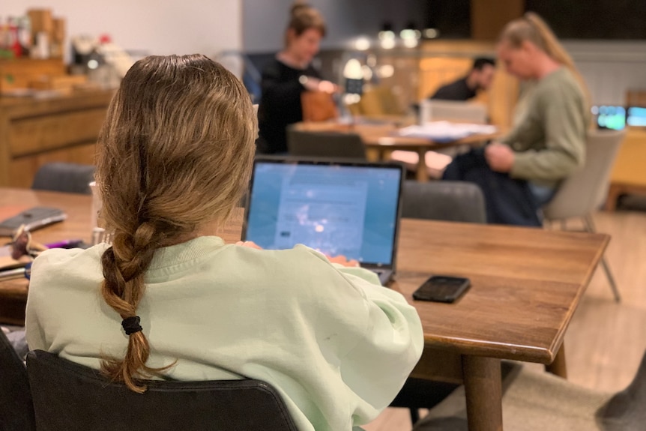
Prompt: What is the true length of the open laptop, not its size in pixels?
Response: Around 0.31 m long.

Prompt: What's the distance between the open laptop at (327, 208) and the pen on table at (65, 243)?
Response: My estimate is 0.57 m.

